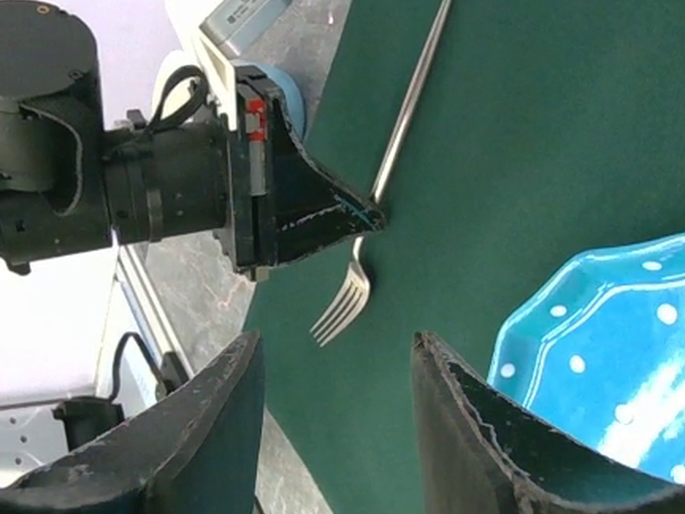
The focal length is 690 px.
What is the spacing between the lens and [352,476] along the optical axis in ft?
1.500

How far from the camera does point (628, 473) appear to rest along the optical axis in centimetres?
7.4

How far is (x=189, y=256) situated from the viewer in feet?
2.286

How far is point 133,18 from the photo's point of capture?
730 millimetres

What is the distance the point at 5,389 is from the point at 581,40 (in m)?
0.902

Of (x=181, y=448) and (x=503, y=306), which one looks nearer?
(x=181, y=448)

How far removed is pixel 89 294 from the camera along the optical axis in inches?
36.13

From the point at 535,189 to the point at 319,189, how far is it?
0.118 metres

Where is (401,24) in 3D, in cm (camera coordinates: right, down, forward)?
(3.5, -13.6, 40.2)

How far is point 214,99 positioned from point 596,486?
30.4 cm

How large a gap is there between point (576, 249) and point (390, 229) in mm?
135

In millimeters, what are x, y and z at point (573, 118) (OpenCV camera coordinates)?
(105, -63, 311)

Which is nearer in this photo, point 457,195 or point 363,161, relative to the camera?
point 457,195

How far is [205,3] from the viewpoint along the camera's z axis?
0.987 ft

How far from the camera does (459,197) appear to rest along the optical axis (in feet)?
1.221

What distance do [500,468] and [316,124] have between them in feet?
1.369

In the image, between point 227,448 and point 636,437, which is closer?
point 227,448

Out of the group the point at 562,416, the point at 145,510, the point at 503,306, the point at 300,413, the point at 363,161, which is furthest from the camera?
the point at 300,413

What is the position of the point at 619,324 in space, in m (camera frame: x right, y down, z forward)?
(0.115, 0.028, 0.283)

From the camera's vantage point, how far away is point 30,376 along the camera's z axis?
3.098 feet

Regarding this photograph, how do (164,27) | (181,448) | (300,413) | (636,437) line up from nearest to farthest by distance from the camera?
(181,448) < (636,437) < (300,413) < (164,27)

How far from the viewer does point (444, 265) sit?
0.383 meters

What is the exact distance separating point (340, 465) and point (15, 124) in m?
0.308
